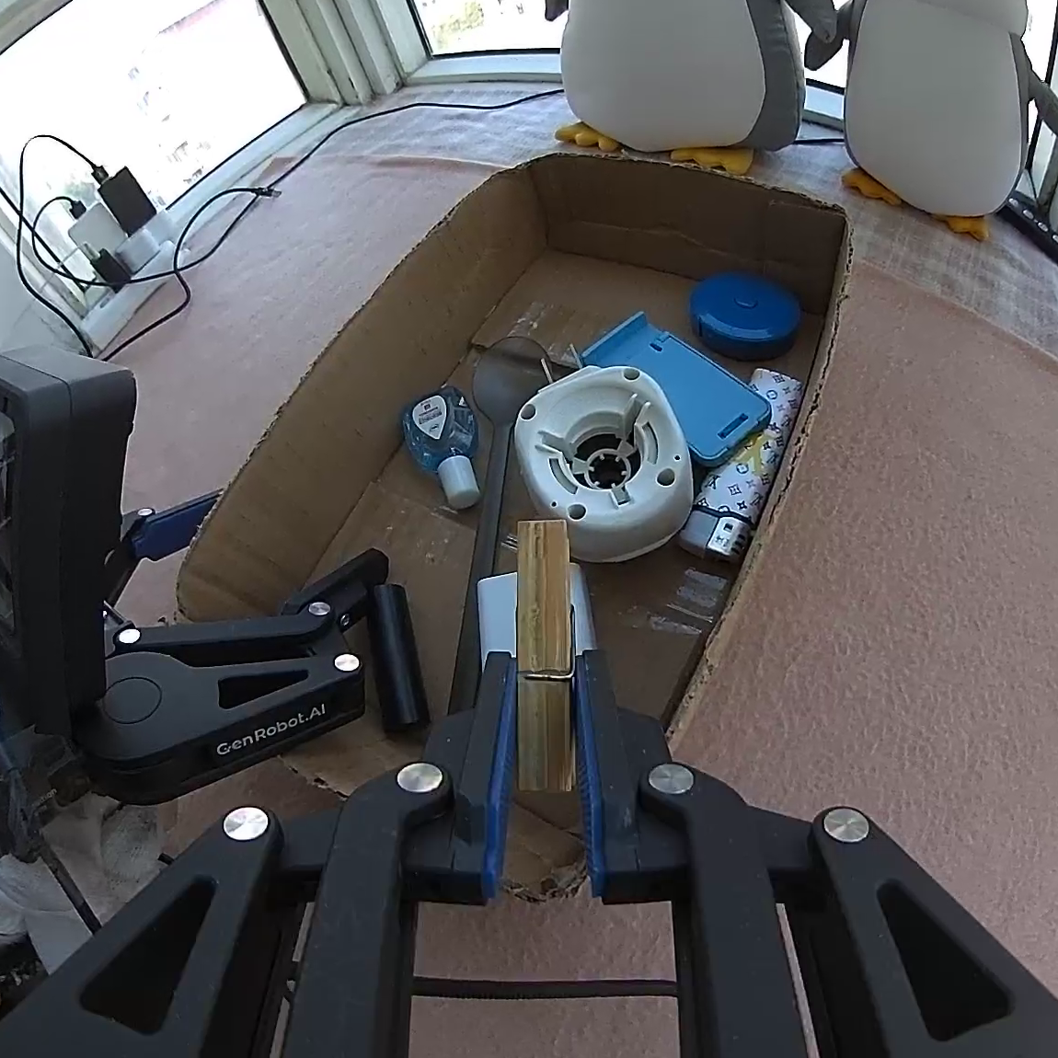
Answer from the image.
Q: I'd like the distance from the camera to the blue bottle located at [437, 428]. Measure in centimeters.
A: 22.6 centimeters
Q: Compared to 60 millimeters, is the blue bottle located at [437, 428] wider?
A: no
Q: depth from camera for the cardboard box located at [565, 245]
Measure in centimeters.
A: 28.1 centimeters
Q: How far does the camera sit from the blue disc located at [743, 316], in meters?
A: 0.219 meters
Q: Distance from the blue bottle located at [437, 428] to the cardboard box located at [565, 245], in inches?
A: 5.3 inches
